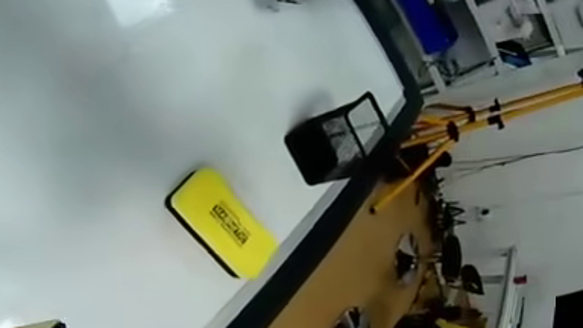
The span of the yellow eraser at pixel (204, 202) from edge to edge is 5.3 cm.
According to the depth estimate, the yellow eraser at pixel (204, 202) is 27.8 cm from the camera.
